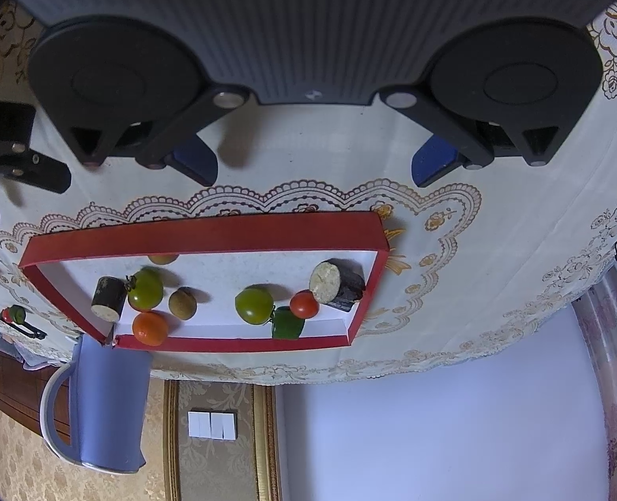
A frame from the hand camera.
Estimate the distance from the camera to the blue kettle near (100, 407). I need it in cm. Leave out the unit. 32.3
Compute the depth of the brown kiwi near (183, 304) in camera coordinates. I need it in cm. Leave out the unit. 25.5
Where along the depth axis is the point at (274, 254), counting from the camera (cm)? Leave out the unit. 23.1
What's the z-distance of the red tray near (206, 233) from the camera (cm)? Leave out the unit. 18.2
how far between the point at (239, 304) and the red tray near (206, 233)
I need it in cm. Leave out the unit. 9.3
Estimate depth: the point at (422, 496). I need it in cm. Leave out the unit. 63.1
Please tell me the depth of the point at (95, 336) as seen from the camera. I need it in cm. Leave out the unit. 29.0
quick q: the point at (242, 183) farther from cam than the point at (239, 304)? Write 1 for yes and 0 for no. 0
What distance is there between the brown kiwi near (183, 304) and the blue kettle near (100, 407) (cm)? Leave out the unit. 28.8
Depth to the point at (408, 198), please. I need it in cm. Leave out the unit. 18.9
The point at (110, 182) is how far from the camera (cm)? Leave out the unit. 16.0
